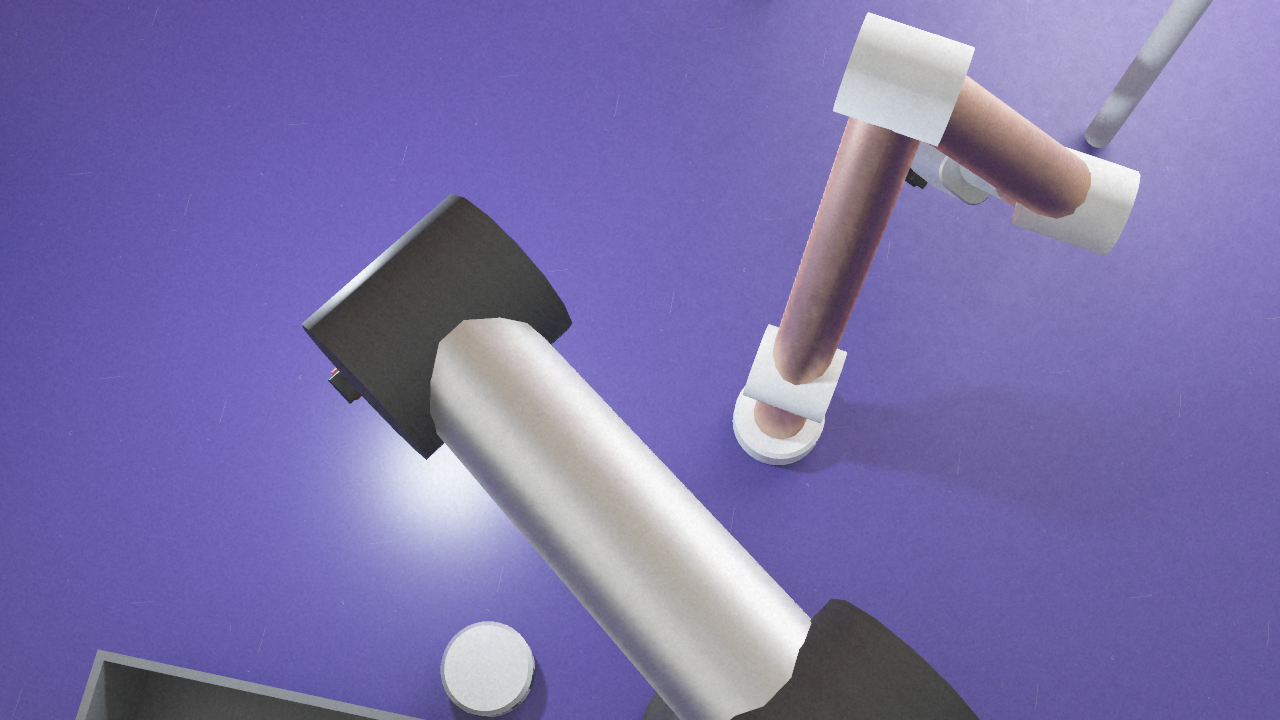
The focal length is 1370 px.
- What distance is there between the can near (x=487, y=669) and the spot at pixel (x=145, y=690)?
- around 0.32m
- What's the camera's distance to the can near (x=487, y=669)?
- around 1.25m
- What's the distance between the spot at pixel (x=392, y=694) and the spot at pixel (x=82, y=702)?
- around 0.27m
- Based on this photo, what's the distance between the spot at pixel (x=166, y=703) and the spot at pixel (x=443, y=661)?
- around 0.26m
